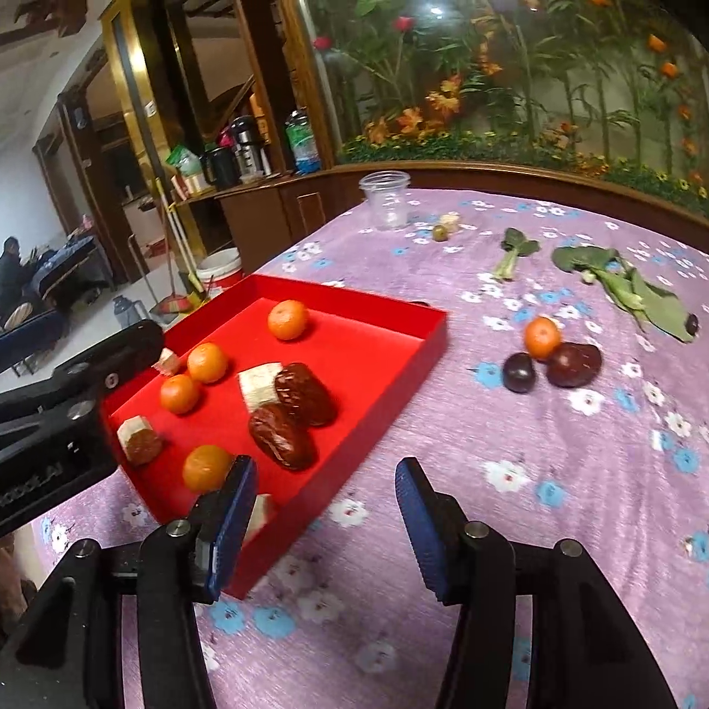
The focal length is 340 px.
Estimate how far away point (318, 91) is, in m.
1.078
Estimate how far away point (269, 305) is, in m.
0.368
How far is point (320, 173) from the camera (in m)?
1.310
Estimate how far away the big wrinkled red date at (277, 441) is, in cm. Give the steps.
Physical span ≈ 2.7 cm
Edges: (266, 453), (298, 422)
Span in the image = √((298 − 266)² + (453 − 422)²) = 45 px
Depth = focal length × physical span / span in the image = 340 × 2.7 / 45 = 20.4 cm
